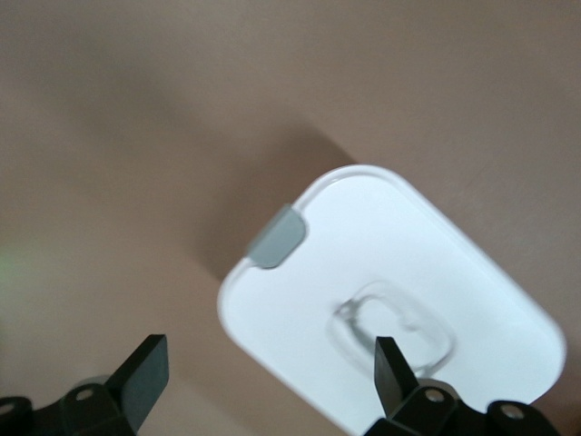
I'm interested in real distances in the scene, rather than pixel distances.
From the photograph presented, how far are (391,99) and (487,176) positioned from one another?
0.531 feet

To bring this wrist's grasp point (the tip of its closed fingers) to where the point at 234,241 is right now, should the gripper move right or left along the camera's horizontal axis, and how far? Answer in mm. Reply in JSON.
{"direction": "left", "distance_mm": 73}

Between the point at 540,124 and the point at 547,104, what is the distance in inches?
0.99

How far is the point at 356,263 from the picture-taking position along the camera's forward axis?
0.34 m

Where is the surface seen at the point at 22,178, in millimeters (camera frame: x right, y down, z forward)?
(-386, -62, 497)

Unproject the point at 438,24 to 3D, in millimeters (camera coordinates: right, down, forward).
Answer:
(173, -234, 414)

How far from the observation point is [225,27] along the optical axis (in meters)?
0.43

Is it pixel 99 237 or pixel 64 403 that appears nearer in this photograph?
pixel 64 403

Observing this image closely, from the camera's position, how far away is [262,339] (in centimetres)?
36.7

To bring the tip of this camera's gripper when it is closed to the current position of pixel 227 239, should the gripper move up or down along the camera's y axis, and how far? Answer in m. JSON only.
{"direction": "up", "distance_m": 0.037}

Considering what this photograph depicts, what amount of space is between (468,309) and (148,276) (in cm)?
42.9

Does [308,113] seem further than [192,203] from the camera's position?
No

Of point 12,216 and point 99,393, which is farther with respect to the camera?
point 12,216

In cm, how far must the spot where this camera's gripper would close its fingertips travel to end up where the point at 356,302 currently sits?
19.9

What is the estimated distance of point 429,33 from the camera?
41.7 centimetres

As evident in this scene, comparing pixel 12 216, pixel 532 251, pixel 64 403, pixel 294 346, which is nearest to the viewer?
pixel 64 403

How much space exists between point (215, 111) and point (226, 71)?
0.05 metres

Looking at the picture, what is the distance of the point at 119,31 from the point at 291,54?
219mm

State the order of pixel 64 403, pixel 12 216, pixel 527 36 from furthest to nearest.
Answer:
pixel 12 216
pixel 527 36
pixel 64 403

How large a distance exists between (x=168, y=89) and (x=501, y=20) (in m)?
0.41

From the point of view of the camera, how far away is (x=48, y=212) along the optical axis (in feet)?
1.67

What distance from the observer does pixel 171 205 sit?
494mm

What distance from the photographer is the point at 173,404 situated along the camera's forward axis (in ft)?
1.92

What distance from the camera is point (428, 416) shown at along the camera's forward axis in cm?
9.5

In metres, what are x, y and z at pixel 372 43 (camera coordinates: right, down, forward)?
(0.096, -0.217, 0.424)

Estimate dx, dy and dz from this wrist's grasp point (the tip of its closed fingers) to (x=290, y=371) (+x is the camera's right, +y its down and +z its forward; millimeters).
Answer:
(7, 99, 213)

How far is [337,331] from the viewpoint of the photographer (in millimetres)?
360
